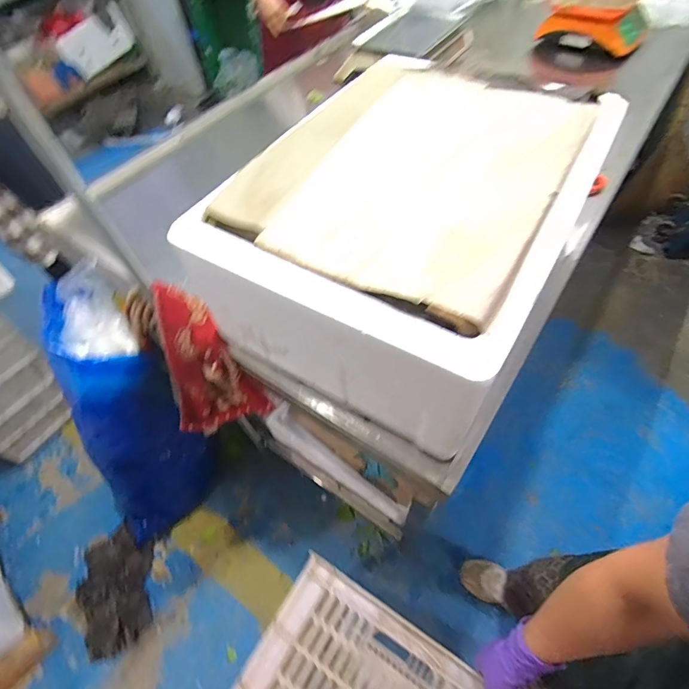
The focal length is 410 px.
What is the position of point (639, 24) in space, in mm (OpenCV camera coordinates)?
(859, -932, 1179)

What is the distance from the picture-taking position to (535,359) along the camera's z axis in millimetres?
1580

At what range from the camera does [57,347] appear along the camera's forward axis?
781 mm

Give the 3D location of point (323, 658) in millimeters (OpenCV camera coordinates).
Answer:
(-32, 483, 622)

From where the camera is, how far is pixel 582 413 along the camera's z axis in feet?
4.812

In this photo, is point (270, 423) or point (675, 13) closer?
point (270, 423)

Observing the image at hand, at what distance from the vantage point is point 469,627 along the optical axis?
42.16 inches

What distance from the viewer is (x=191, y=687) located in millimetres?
1075

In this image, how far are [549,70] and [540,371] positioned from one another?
102.3 centimetres

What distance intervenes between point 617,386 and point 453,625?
101.9 centimetres

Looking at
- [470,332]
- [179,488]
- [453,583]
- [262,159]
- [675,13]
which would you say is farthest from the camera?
[675,13]

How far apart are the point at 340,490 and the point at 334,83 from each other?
1247 mm

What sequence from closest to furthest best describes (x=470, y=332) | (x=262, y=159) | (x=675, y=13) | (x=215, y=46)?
(x=470, y=332)
(x=262, y=159)
(x=675, y=13)
(x=215, y=46)

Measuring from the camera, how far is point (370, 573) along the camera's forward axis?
1.193 m

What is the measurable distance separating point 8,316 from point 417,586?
4.587ft

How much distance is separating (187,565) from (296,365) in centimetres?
98.8

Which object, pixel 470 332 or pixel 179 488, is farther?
pixel 179 488

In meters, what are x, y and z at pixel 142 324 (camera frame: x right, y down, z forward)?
(-0.370, -0.037, 0.740)

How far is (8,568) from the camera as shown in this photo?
4.209 ft

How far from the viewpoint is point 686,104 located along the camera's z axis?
1687mm

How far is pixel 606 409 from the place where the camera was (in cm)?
145.3

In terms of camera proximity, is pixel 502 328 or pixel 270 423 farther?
pixel 270 423

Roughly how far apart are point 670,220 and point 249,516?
2.183 m
